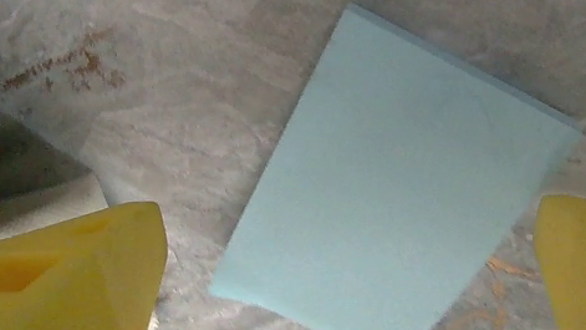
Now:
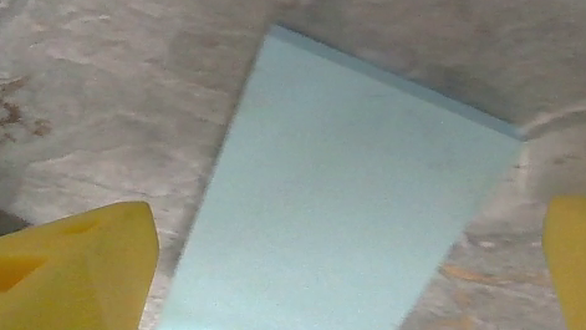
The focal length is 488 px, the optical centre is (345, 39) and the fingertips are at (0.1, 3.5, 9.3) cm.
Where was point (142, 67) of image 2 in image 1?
[219, 29]
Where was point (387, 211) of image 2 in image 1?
[439, 193]
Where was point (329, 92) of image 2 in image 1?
[396, 67]
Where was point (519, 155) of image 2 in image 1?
[575, 149]
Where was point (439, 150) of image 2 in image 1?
[497, 136]
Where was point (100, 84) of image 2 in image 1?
[176, 41]
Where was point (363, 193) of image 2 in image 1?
[418, 173]
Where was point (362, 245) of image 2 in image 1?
[411, 225]
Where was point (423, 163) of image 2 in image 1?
[480, 147]
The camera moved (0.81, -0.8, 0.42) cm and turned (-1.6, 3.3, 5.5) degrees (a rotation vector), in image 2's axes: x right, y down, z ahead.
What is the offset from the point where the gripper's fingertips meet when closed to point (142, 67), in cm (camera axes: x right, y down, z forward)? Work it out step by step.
In image 1: (219, 29)
Lens distortion: small
Without the rotation = (219, 29) rotated by (1.6, -3.3, -5.5) degrees = (187, 29)
Disparity in x = 187 − 142 = 45 px
Pixels from centre = 187 − 345 = -158 px
Depth = (focal length × move right − pixels from centre × move ahead) ÷ disparity = (488 × 0.81 − (-158) × 0.42) ÷ 45 = (395.28 − (-66.36)) ÷ 45 = 461.64 ÷ 45 = 10.3 cm
Right of the camera = (x − centre x) × depth ÷ focal length = (142 − 345) × 10.3 ÷ 488 = -4.3 cm
Down from the camera = (y − centre y) × depth ÷ focal length = (67 − 39) × 10.3 ÷ 488 = 0.6 cm
From the fingertips = (right, down, depth) − fingertips = (-4.3, 0.6, 10.3) − (0.1, 3.5, 9.3) = (-4.4, -2.9, 1.0) cm
Between the fingers? no
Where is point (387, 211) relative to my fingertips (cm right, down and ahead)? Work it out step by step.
In image 1: (439, 193)
Lens distortion: small
Without the rotation = (439, 193) rotated by (1.6, -3.3, -5.5) degrees = (423, 169)
Disparity in y = 169 − 211 = -42 px
Pixels from centre = 169 − 39 = 130 px
Depth = (focal length × move down − pixels from centre × move ahead) ÷ disparity = (488 × (-0.8) − 130 × 0.42) ÷ (-42) = (-390.4 − 54.6) ÷ (-42) = -445 ÷ (-42) = 10.6 cm
Right of the camera = (x − centre x) × depth ÷ focal length = (387 − 345) × 10.6 ÷ 488 = 0.9 cm
Down from the camera = (y − centre y) × depth ÷ focal length = (211 − 39) × 10.6 ÷ 488 = 3.7 cm
From the fingertips = (right, down, depth) − fingertips = (0.9, 3.7, 10.6) − (0.1, 3.5, 9.3) = (0.8, 0.2, 1.3) cm
Between the fingers? maybe
